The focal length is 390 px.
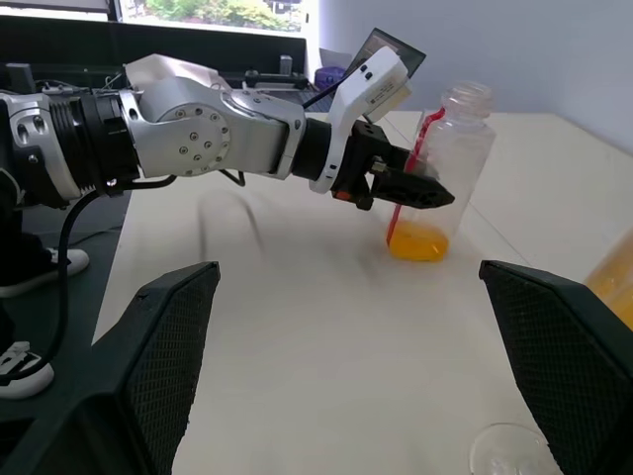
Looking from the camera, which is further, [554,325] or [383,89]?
[383,89]

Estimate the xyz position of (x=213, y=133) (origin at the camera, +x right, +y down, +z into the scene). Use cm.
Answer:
(-6.8, -7.0, 26.5)

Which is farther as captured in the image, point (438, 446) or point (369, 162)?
point (369, 162)

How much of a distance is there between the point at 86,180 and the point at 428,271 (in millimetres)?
281

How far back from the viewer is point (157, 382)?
0.215 ft

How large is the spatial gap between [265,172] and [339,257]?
4.03 inches

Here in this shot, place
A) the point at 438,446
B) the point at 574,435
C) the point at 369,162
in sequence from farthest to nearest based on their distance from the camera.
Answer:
the point at 369,162, the point at 438,446, the point at 574,435

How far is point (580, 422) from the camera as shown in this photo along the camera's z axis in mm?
66

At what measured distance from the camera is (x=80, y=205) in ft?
0.892

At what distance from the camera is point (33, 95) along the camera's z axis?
0.241 metres

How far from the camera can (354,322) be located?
29.5 cm

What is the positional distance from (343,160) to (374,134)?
0.106 feet

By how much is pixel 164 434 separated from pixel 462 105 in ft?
0.997

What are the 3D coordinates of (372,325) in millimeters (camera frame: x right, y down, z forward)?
(46, 67, 295)

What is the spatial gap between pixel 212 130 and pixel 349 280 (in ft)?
0.533

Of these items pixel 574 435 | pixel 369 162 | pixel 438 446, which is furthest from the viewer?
pixel 369 162

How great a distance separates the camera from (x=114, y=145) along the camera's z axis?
250 millimetres

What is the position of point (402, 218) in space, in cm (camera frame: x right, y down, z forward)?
(8.2, -1.6, 35.5)

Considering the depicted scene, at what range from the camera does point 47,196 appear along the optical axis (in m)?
0.251

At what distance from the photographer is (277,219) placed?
1.296 feet

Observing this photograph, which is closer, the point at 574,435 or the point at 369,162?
the point at 574,435

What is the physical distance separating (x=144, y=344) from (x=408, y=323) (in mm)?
262

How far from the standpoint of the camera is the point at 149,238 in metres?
0.352
